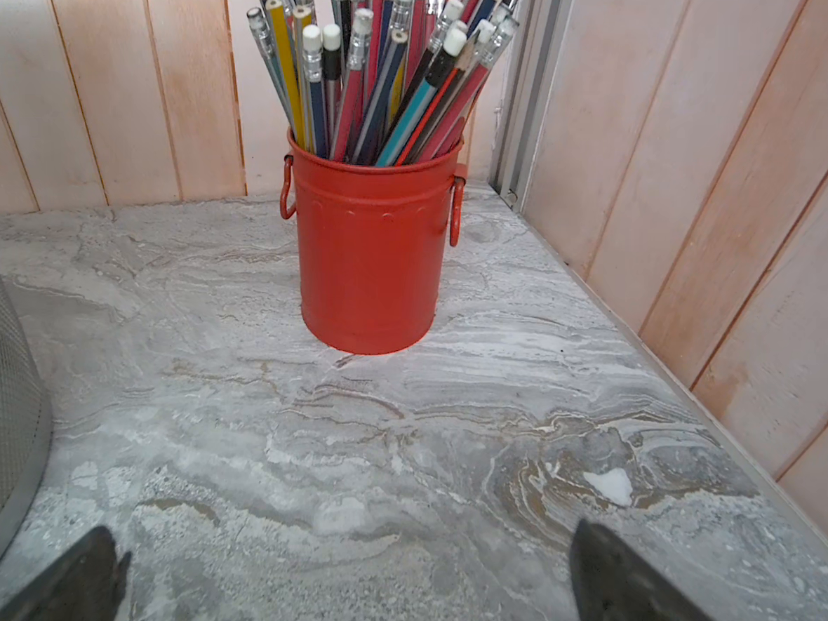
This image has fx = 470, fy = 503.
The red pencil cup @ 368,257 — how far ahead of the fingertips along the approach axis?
I'd say 6.8 inches.
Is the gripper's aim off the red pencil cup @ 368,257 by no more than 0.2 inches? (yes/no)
no
